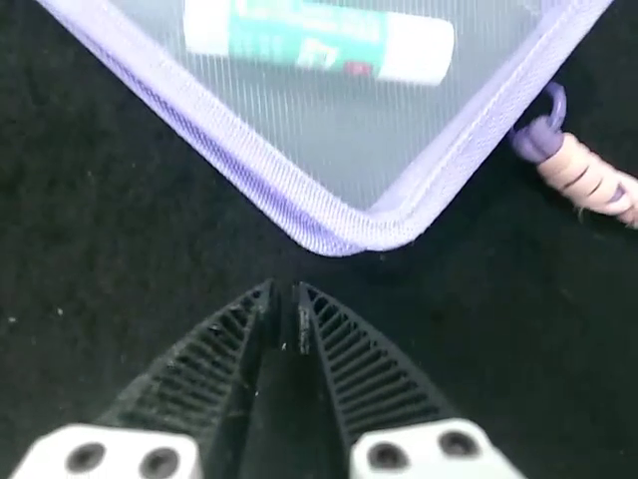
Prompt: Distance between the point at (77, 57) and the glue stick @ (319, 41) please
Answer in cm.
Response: 8.3cm

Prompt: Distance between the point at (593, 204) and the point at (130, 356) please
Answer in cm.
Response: 17.7cm

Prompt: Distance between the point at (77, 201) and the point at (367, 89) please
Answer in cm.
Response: 10.3cm

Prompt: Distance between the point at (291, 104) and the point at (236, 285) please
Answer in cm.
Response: 6.4cm

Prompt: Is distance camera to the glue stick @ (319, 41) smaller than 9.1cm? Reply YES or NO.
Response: NO

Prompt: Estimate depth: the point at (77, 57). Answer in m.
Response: 0.156m

